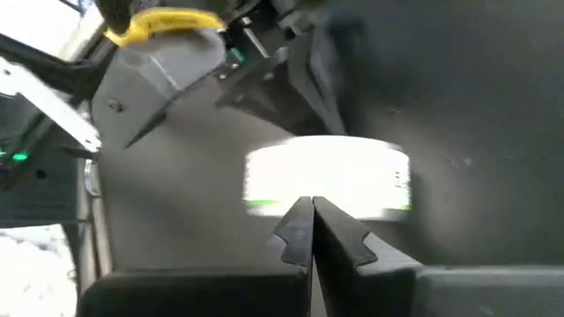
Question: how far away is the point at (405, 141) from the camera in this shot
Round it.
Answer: Maybe 18 centimeters.

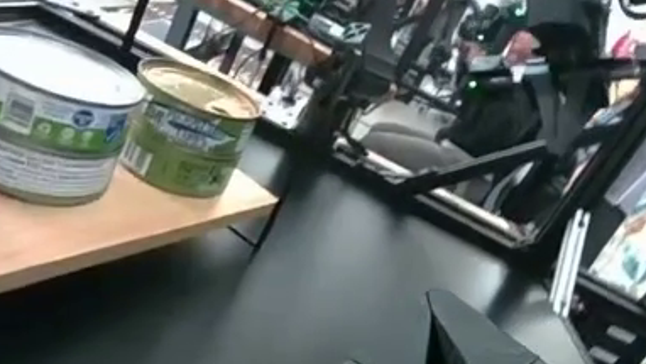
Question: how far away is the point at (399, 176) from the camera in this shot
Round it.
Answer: Maybe 75 centimeters.

